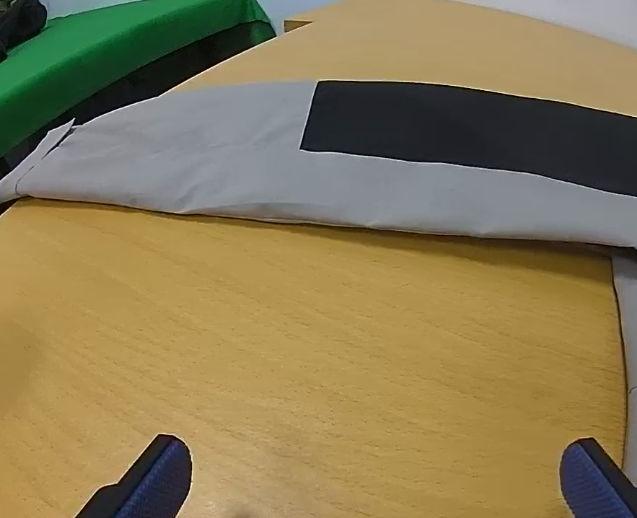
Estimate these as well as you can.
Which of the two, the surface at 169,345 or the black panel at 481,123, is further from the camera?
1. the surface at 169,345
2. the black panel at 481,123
2
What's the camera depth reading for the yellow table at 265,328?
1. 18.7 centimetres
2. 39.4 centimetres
1
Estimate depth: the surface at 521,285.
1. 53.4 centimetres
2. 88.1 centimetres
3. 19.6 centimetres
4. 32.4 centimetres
3
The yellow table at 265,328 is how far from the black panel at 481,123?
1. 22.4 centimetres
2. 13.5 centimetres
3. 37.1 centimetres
1
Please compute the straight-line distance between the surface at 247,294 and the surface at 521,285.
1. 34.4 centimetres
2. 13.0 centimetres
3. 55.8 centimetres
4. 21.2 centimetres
2
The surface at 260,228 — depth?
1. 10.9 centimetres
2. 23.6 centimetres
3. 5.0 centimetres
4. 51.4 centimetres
2
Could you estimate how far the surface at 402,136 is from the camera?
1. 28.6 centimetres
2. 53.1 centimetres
1
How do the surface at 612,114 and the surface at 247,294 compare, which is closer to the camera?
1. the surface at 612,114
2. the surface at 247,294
2
